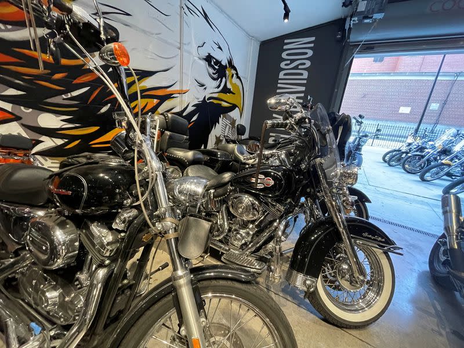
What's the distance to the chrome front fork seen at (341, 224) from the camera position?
About 133.5 centimeters.
